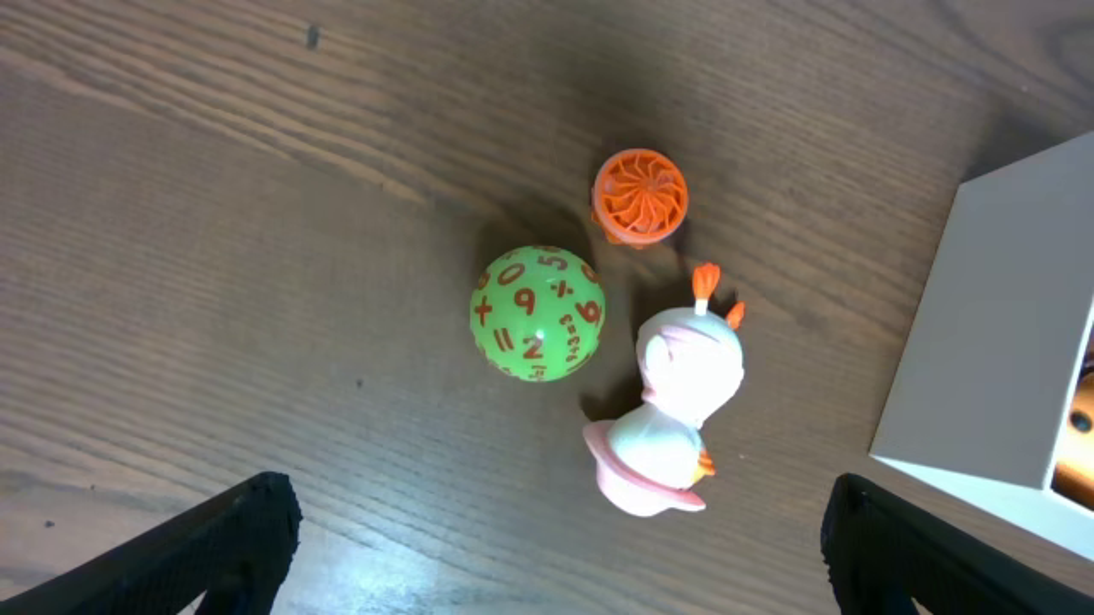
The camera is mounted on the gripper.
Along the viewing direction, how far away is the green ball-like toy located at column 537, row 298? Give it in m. It's roughly 0.242 m from the lens.
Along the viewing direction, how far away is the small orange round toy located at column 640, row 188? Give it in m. It's roughly 0.297 m from the lens.
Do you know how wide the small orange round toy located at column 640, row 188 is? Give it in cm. It's about 5.2 cm across.
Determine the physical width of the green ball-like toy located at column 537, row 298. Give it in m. 0.061 m
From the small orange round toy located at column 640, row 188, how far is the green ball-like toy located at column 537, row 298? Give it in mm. Around 97 mm.
